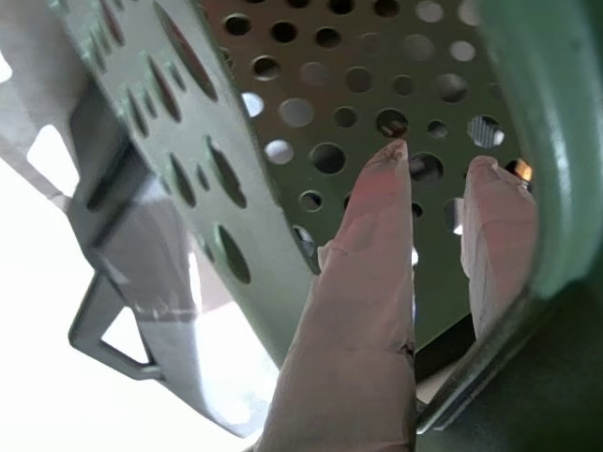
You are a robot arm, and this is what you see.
What is the distance between the surface at 22,322 and the surface at 30,241, measured point to point (centimeters)? Leave out the unit. 17.2
Of the surface at 30,241 and the surface at 35,144, which has the smaller depth? surface at 35,144
Which object lies further away from the lens, the surface at 144,197 or the surface at 22,322? surface at 22,322
How far is the surface at 109,144 from me, looking through this camera (centimeters)? Leave out the unit. 39.7
Camera-to-surface at 18,317 range (centimeters)? Leave out the unit. 85.5
Please tell me the depth of the surface at 15,360 as seen from the camera. In centimeters, please. Leave out the unit. 93.6
What's the spatial distance between the surface at 18,317 and the surface at 35,144 (centimeters)? Leave out the unit. 31.2
